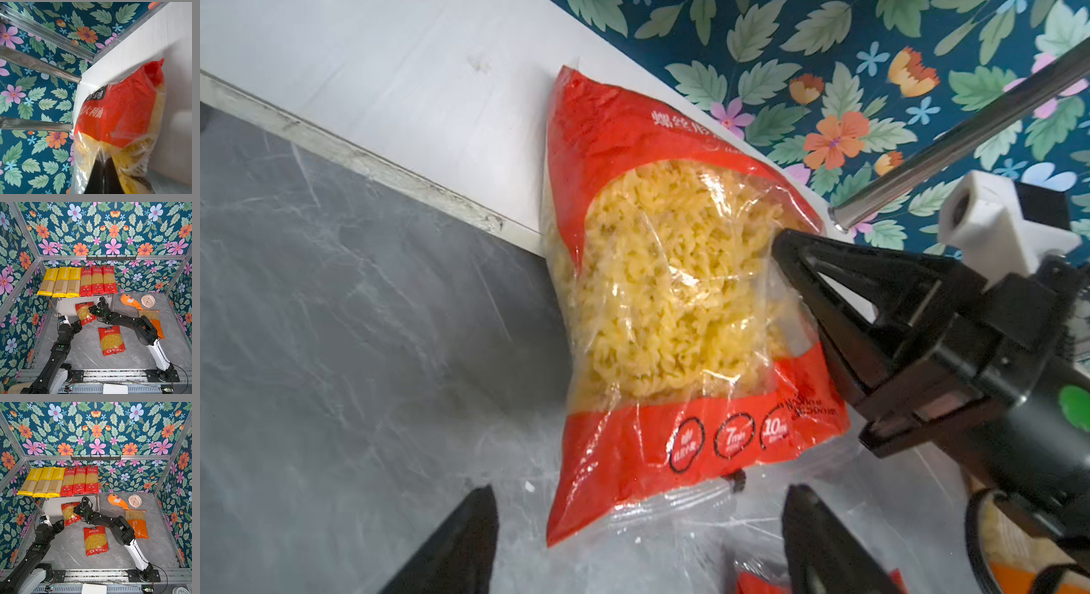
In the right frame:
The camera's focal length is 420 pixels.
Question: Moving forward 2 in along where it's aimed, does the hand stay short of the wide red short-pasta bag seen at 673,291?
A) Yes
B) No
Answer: A)

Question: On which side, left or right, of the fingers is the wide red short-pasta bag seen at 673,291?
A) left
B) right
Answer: B)

